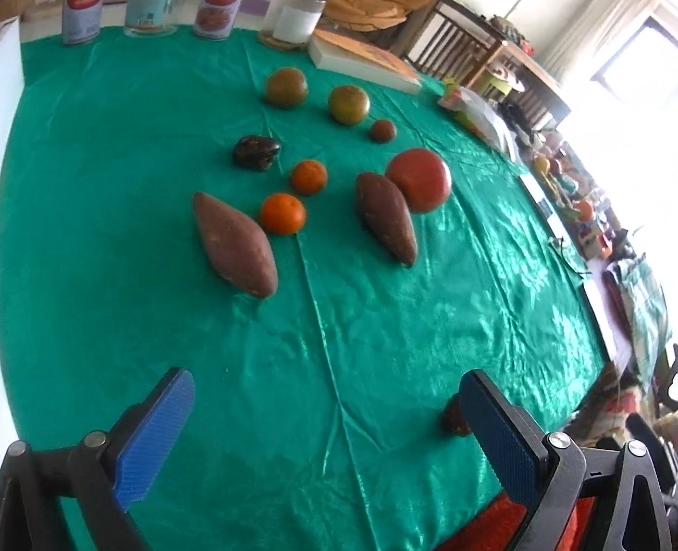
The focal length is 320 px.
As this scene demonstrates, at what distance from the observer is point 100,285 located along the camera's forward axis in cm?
16.9

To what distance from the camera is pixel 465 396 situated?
106mm

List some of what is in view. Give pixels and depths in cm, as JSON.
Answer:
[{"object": "small brown fruit", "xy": [382, 131], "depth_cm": 36.2}, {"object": "book", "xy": [366, 59], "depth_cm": 45.5}, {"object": "dark wrinkled fruit", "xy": [256, 151], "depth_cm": 24.9}, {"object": "green cloth", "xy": [381, 330], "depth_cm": 24.8}, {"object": "white-filled jar", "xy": [296, 12], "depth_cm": 35.8}, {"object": "big red fruit", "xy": [419, 179], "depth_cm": 28.8}]

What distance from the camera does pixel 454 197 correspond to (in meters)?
0.392

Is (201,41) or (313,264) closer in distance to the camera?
(313,264)

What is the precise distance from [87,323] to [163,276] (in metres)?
0.062

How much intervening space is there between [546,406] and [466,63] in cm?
220.3

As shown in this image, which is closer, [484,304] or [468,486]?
[468,486]

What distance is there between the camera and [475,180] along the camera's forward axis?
45.1 centimetres

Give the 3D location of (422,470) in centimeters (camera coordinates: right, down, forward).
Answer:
(6.4, 14.6, 20.4)

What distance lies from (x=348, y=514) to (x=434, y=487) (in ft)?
0.246

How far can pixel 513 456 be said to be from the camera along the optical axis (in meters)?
0.069

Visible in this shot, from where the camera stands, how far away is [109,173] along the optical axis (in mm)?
204

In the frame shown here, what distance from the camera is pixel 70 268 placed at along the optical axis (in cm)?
16.2

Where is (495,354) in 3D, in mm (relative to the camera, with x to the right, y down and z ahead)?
(160, 79, 293)

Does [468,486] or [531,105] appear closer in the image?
[468,486]

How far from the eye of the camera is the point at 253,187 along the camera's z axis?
0.852 feet

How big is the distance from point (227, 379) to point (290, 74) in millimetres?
310
